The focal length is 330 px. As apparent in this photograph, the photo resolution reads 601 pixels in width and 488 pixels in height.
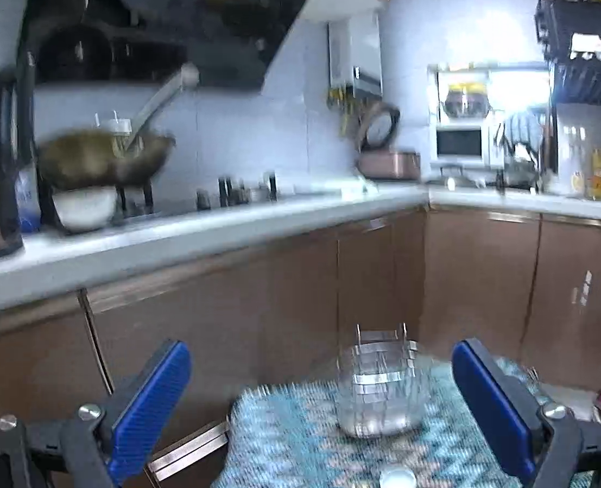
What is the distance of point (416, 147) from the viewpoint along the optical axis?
1.726 meters

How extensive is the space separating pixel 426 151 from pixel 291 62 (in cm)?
87.2

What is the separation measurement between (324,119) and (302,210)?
1061mm

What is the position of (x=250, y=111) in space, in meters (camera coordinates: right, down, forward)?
(-0.202, -0.516, 1.224)

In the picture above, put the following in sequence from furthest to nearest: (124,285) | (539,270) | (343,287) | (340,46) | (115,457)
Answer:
(340,46) → (539,270) → (343,287) → (124,285) → (115,457)

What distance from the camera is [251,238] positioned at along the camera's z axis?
0.571 metres

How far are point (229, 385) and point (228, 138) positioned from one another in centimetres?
89.2

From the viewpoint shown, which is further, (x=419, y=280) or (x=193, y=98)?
(x=419, y=280)

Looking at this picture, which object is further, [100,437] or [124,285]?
[124,285]

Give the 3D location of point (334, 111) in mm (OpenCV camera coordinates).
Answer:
(165, -677, 1605)

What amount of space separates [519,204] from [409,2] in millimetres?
1430

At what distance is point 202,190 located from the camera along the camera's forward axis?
1.123 meters

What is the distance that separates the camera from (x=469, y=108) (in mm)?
1475

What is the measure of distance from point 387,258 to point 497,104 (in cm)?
120.3

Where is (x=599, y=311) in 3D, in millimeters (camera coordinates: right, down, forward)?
(1052, 242, 805)

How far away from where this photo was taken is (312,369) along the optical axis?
769 mm

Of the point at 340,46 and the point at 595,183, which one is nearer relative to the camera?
the point at 595,183

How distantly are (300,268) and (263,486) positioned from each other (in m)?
0.430

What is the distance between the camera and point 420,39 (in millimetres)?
1563

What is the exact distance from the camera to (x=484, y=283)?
1.107m

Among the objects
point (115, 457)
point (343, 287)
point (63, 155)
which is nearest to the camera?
point (115, 457)

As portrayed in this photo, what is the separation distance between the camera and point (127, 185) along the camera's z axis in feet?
2.004

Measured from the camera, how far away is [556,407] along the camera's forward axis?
0.063 meters
